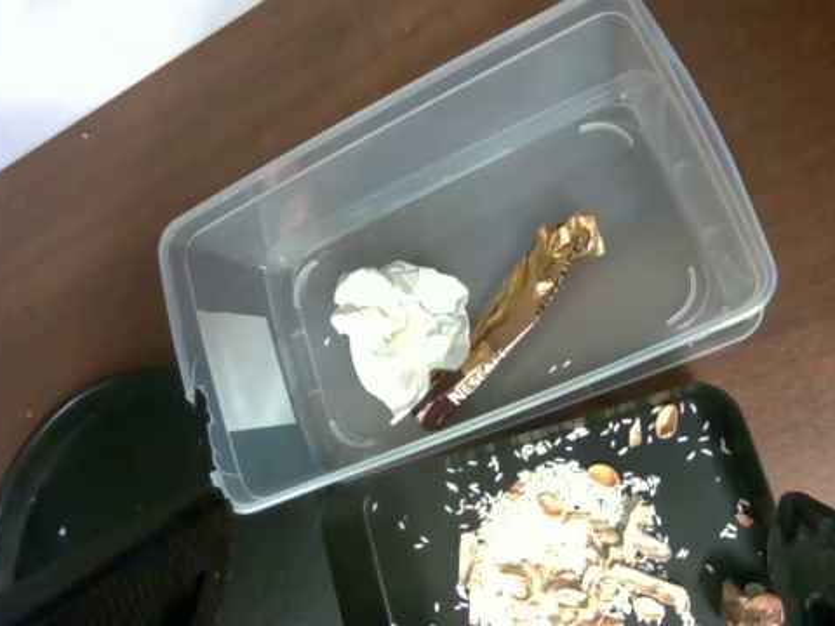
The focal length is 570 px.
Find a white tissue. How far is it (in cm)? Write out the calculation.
Position in the image: (400, 315)
Endpoints: (352, 357), (464, 301)
Apparent size = √((464 − 352)² + (357 − 301)²) = 125 px
True size ≈ 7.9 cm
Depth = focal length × true size / apparent size = 570 × 7.9 / 125 = 36.0 cm
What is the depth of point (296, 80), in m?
0.466
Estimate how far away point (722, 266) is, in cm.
34.7
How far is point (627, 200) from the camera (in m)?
0.371
